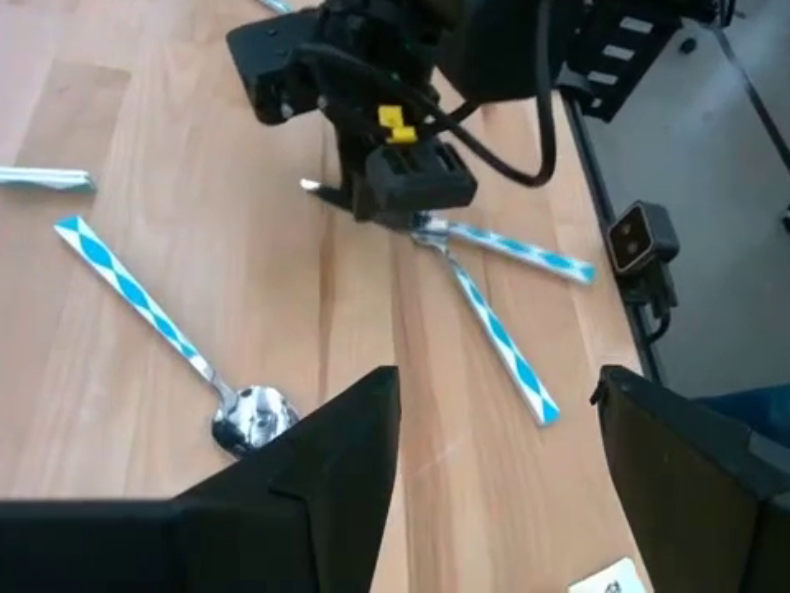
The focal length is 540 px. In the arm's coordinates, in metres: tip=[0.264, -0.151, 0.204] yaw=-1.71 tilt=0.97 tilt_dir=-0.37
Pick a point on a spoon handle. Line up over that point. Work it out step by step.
Spoon handle: pixel (79, 236)
Going straight down, the gripper lands at: (350, 552)
Error right in the image ≈ -0.176 m
Error up in the image ≈ 0.159 m
Image right, in the arm's axes = (cos(yaw), sin(yaw)) = (cos(-1.71), sin(-1.71)) = (-0.139, -0.990)
Image up, in the arm's axes = (-sin(yaw), cos(yaw)) = (0.990, -0.139)
Move = error right · image right + error up · image up = -0.176 · (-0.139, -0.990) + 0.159 · (0.990, -0.139) = (0.182, 0.152) m
Goal = tip + move = (0.264, -0.151) + (0.182, 0.152) = (0.446, 0.001) m
Length of the move = √(0.182² + 0.152²) = 0.237 m
Lined up already (within 0.02 m)? 0.237 ≥ 0.02, so no
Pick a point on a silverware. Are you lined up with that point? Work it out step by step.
Silverware: pixel (65, 180)
Going straight down, the gripper lands at: (350, 552)
Error right in the image ≈ -0.196 m
Error up in the image ≈ 0.196 m
Image right, in the arm's axes = (cos(yaw), sin(yaw)) = (cos(-1.71), sin(-1.71)) = (-0.139, -0.990)
Image up, in the arm's axes = (-sin(yaw), cos(yaw)) = (0.990, -0.139)
Move = error right · image right + error up · image up = -0.196 · (-0.139, -0.990) + 0.196 · (0.990, -0.139) = (0.221, 0.167) m
Goal = tip + move = (0.264, -0.151) + (0.221, 0.167) = (0.485, 0.016) m
Length of the move = √(0.221² + 0.167²) = 0.277 m
Lined up (within 0.02 m)? 0.277 ≥ 0.02, so no
